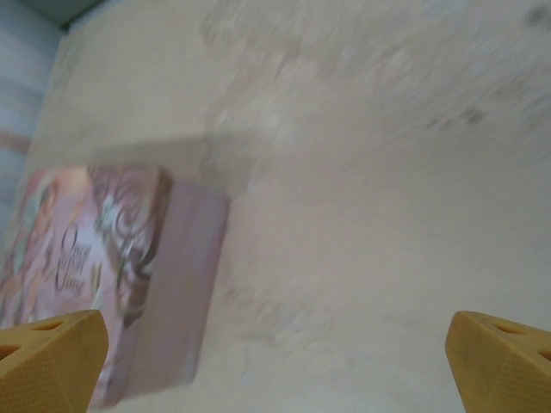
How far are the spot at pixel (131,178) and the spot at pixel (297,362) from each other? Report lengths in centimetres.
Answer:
about 19.1 cm
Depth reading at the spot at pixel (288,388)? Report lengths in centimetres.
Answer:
about 24.4 cm
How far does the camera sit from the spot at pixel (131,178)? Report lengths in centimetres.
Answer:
about 27.2 cm
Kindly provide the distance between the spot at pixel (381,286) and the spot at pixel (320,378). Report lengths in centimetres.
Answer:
about 7.7 cm
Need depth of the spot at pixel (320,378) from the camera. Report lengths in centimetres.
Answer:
about 23.3 cm
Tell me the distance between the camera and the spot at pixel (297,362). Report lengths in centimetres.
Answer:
about 24.5 cm
